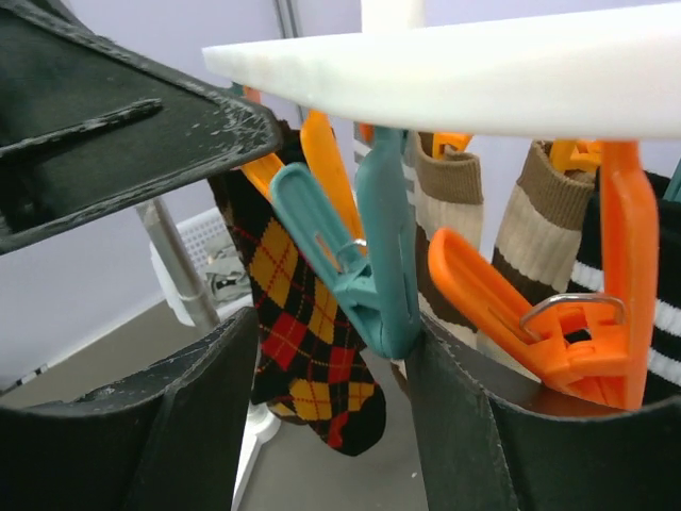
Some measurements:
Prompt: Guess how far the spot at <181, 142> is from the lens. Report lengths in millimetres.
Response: 122 mm.

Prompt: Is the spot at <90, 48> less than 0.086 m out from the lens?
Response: No.

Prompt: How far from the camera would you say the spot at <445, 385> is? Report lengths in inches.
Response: 3.7 in.

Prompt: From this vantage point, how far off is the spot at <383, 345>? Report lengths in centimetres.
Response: 12.2 cm.

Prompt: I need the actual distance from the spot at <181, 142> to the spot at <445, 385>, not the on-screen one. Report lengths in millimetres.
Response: 99 mm.

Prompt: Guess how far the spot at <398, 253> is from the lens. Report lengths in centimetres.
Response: 10.1 cm.

